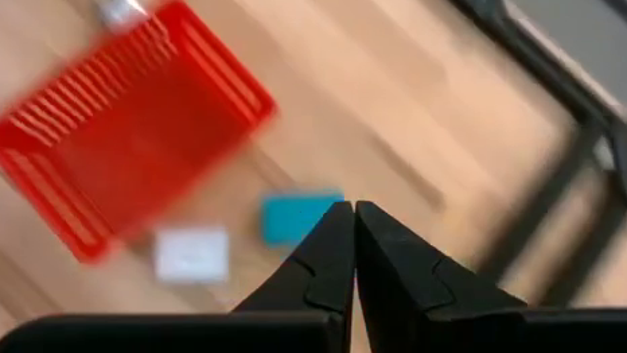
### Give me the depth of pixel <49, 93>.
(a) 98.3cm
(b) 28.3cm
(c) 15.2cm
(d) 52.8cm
(b) 28.3cm

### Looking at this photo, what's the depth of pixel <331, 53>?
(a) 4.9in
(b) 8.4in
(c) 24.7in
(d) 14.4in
(d) 14.4in

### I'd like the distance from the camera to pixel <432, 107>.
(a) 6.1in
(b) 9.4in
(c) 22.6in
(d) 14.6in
(d) 14.6in

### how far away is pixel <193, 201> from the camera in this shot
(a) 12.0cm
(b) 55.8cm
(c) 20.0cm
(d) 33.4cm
(d) 33.4cm

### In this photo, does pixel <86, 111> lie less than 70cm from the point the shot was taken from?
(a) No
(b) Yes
(b) Yes

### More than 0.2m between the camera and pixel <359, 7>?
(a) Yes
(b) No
(a) Yes

